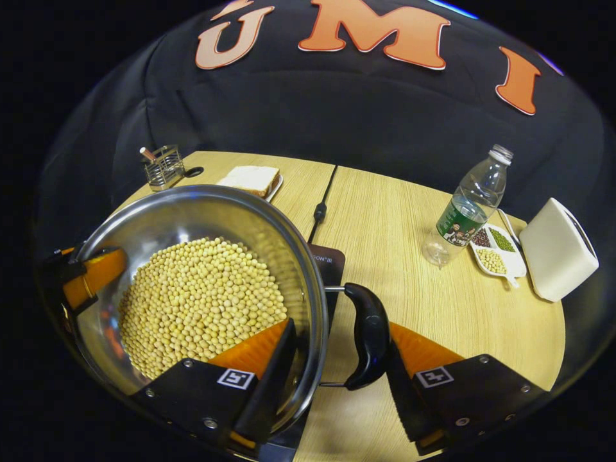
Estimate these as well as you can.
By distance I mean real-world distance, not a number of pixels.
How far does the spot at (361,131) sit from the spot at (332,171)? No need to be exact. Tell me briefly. Around 140 millimeters.
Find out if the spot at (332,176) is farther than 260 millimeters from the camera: Yep
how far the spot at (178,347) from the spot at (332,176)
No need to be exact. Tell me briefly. The distance is about 445 millimeters.
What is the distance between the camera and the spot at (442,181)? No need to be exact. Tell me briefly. Roughly 477 millimeters.
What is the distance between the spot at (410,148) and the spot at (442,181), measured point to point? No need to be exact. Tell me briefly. About 150 millimeters, straight-line.
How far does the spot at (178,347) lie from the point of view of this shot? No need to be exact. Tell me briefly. About 117 millimeters from the camera.
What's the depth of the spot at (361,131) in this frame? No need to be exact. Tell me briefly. Estimated at 437 millimeters.
